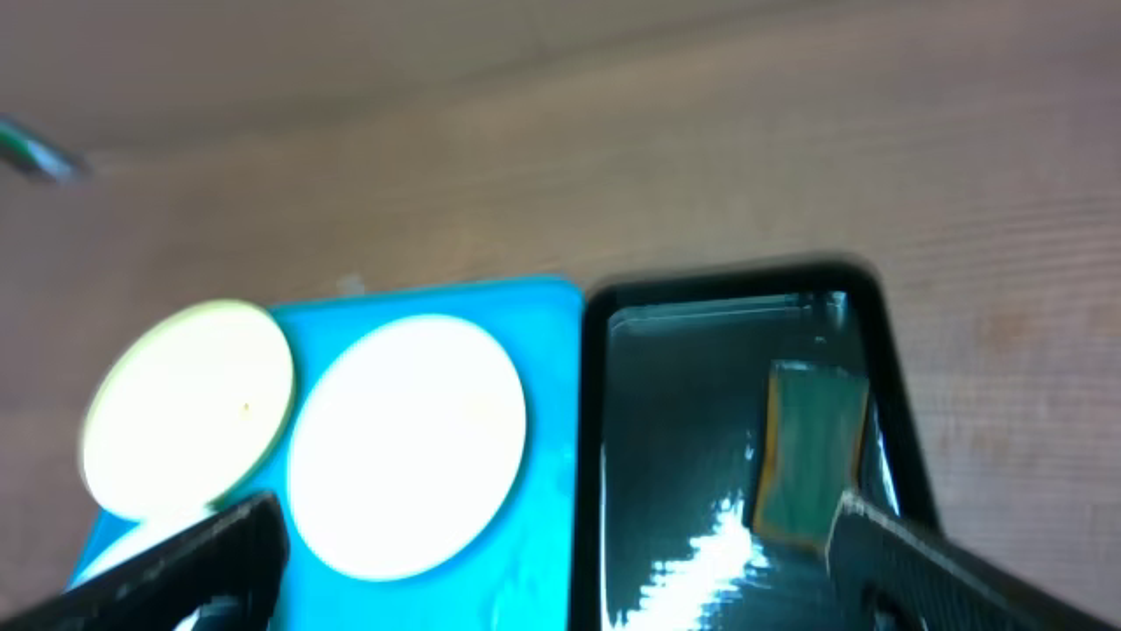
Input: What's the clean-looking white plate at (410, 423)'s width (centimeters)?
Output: Somewhere near 18.6 centimeters.
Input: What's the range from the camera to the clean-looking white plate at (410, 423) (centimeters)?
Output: About 41.8 centimeters from the camera.
